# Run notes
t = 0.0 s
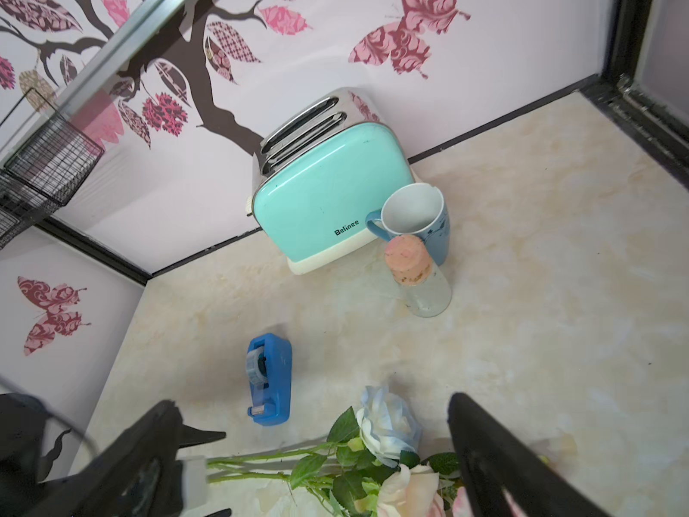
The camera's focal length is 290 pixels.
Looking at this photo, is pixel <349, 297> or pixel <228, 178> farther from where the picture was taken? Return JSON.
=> {"value": "pixel <228, 178>"}
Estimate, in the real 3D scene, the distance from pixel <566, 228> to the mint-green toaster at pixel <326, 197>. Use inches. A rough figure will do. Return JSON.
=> {"value_in": 12}
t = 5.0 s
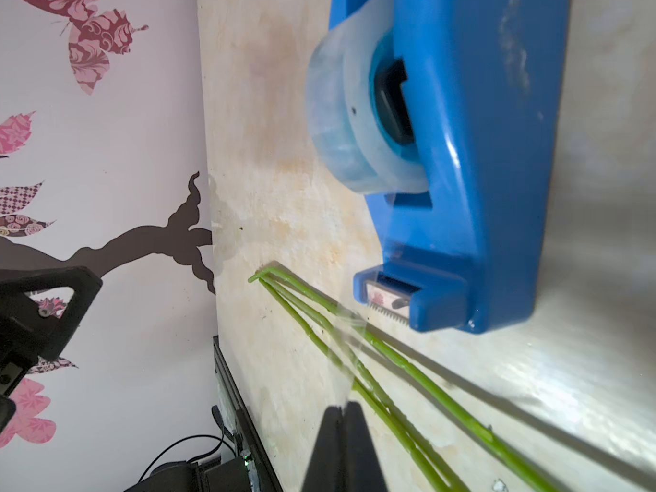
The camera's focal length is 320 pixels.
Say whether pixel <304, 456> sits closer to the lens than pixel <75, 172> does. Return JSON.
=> {"value": true}
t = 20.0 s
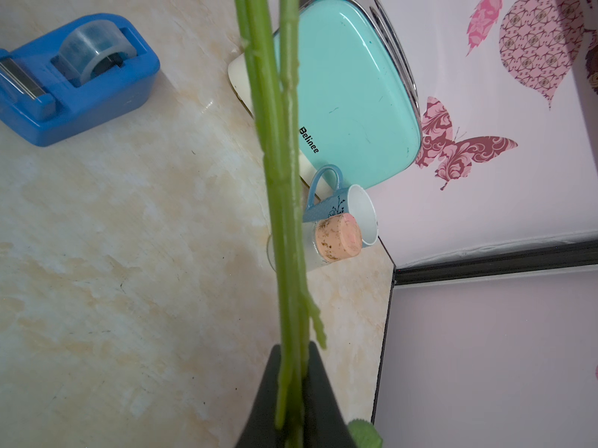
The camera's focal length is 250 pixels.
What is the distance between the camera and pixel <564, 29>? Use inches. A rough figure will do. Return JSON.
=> {"value_in": 14}
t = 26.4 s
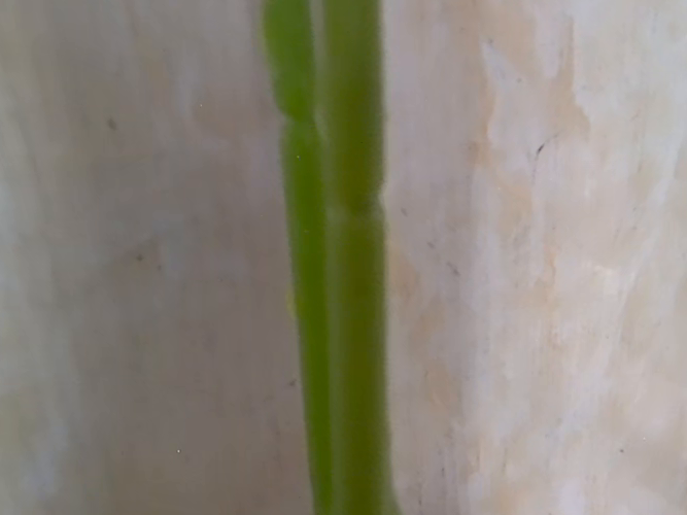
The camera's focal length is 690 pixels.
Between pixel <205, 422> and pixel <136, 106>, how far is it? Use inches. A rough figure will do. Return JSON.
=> {"value_in": 2}
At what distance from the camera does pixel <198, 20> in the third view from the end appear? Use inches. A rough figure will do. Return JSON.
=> {"value_in": 21}
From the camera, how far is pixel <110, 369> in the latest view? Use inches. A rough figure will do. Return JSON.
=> {"value_in": 4}
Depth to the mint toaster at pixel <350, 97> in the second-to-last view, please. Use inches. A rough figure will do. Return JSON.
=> {"value_in": 13}
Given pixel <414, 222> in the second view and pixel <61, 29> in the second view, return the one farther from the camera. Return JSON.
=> {"value": "pixel <61, 29> in the second view"}
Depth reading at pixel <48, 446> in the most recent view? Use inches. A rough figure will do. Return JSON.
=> {"value_in": 4}
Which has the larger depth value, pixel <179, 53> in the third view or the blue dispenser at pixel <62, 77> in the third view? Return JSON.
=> {"value": "pixel <179, 53> in the third view"}
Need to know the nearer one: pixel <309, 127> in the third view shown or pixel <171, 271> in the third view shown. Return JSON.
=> {"value": "pixel <171, 271> in the third view shown"}
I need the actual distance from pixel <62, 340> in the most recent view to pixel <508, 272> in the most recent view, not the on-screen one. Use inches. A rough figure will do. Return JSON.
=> {"value_in": 4}
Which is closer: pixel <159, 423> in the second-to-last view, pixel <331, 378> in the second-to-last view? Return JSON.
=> {"value": "pixel <159, 423> in the second-to-last view"}
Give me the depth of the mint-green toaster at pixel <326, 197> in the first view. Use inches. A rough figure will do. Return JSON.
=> {"value_in": 17}
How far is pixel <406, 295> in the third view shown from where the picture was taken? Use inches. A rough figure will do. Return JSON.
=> {"value_in": 26}
